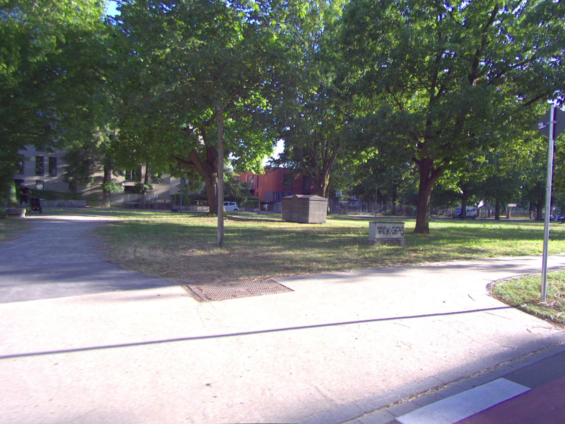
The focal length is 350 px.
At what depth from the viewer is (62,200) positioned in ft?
125

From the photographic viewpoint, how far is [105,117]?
792 centimetres

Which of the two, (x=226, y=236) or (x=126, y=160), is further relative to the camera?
(x=126, y=160)

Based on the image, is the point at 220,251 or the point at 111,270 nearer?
the point at 111,270

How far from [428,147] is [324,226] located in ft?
19.0

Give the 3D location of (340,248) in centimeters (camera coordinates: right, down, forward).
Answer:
(159, 96, 971)

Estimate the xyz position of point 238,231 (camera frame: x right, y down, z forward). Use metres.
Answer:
(-1.57, 0.65, 12.21)

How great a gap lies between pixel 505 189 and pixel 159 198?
168 feet

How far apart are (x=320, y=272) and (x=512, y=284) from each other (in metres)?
3.63

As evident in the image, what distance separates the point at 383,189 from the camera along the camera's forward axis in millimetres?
66112

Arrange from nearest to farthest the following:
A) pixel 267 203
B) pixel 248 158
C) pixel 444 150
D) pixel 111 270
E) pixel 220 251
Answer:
pixel 111 270 → pixel 220 251 → pixel 444 150 → pixel 248 158 → pixel 267 203

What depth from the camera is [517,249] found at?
12.0m

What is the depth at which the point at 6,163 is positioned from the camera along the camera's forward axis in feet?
46.2

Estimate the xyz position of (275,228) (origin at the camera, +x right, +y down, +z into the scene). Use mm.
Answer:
(-270, 646, 13820)

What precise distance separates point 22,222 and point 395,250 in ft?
38.4

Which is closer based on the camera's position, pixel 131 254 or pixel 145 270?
pixel 145 270

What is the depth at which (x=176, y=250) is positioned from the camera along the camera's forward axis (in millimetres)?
7670

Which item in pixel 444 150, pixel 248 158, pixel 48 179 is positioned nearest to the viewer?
pixel 444 150

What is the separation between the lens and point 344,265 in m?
7.57

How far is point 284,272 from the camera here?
6.72 metres

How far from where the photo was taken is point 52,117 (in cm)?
1433

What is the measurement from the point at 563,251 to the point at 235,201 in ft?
135

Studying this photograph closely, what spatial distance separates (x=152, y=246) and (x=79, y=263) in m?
1.94
